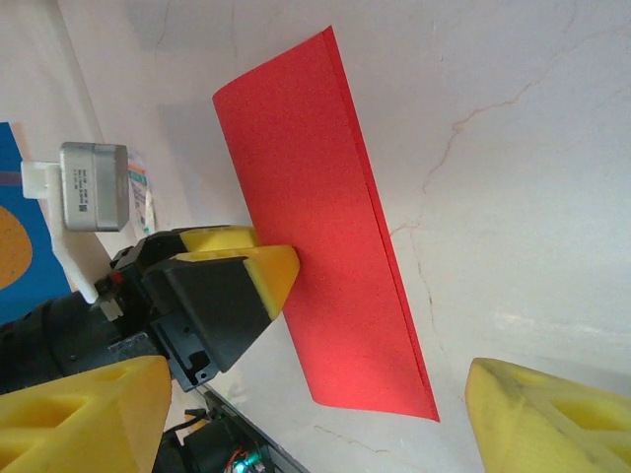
Is point [595, 184] nearer the camera than point [230, 14], or is it the reverse?
point [595, 184]
How far back from the lens is the paper @ [325, 246]? Answer in meters. Just the number.
0.226
What's the camera-distance offset of point [119, 244] beyond point [75, 410]? Answer in meters. Just the number.
0.658
What's the distance to point [205, 350] from the camera position? Answer in meters. Just the number.
0.188
